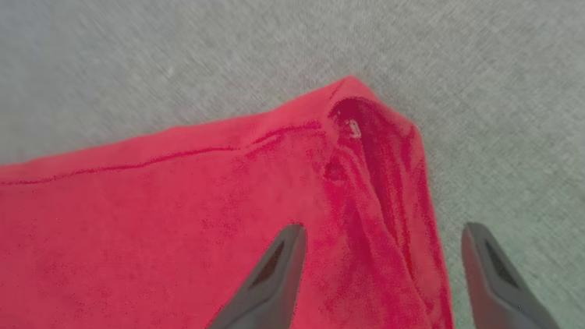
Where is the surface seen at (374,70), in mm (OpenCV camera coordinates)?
(35, -40, 162)

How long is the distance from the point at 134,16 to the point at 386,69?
12.0 cm

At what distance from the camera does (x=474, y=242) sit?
9.3 cm

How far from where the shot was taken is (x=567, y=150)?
13.9 centimetres

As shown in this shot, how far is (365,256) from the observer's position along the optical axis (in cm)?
13.9

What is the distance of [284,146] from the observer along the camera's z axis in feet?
0.494

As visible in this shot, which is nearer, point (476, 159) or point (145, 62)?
point (476, 159)

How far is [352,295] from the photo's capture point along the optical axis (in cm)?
14.0

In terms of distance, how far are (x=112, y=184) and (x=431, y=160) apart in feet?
0.411

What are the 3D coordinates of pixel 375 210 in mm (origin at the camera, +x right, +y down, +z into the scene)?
(30, 17, 139)

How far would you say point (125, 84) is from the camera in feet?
0.621

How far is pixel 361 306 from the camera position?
0.456 ft

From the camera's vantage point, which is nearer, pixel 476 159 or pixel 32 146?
pixel 476 159

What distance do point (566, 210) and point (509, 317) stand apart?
92 mm

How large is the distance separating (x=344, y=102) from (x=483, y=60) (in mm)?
65

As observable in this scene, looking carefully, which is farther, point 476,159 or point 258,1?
point 258,1

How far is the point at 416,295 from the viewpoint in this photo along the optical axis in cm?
13.3

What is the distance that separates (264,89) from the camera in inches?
6.80

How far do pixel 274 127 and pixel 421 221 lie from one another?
6.6 centimetres

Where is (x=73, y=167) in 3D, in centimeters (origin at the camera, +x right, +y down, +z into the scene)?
(-8.4, 0.1, 17.0)

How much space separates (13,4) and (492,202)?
0.243 meters
